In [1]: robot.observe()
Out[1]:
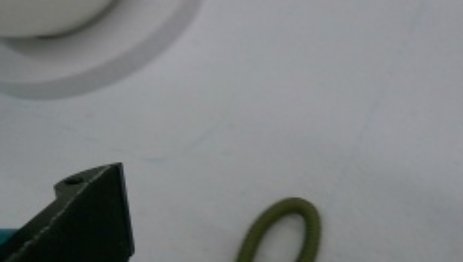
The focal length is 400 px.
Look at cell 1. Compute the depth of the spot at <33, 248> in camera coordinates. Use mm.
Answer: Around 64 millimetres
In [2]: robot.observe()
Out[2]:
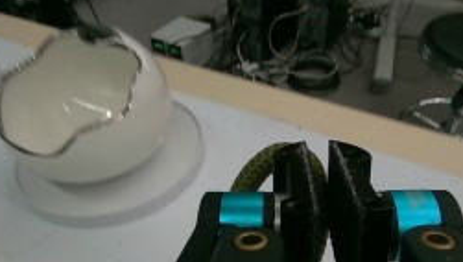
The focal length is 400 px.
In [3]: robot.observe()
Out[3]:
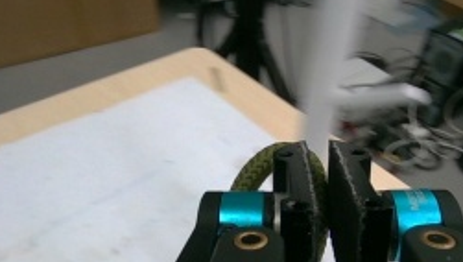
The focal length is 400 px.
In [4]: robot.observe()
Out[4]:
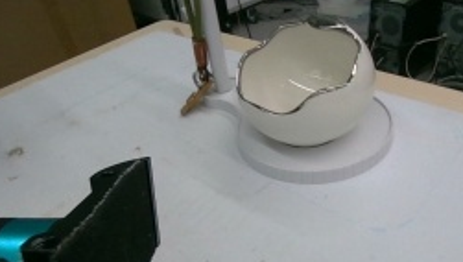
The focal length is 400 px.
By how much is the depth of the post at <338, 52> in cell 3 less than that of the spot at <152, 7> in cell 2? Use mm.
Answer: 2085 millimetres
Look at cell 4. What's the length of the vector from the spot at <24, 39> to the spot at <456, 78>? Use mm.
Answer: Around 1893 millimetres
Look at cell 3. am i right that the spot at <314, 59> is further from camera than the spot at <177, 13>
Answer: No
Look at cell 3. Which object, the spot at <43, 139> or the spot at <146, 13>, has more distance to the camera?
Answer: The spot at <146, 13>
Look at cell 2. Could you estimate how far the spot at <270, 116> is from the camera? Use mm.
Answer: Around 450 millimetres
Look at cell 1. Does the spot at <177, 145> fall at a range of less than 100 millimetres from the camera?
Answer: No
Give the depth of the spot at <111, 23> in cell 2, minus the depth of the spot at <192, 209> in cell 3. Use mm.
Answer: 1763 millimetres
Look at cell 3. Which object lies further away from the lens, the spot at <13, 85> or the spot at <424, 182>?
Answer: The spot at <13, 85>
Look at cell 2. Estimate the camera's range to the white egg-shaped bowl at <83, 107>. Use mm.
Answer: Around 374 millimetres
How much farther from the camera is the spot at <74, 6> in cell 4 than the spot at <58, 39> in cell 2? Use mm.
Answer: 1572 millimetres
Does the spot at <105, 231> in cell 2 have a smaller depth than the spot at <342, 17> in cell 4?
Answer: Yes
